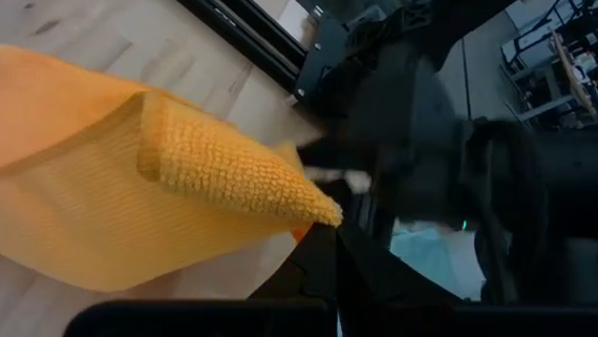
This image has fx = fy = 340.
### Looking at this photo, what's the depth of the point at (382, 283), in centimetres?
It's 6.3 cm away.

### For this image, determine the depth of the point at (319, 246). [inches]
Around 3.2 in.

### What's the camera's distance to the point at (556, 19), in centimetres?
Roughly 457.1 cm.

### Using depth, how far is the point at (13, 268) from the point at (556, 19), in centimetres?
Around 608.4 cm, point to point.

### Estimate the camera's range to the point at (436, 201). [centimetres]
About 18.2 cm from the camera.

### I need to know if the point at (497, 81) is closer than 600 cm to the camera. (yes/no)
Yes.

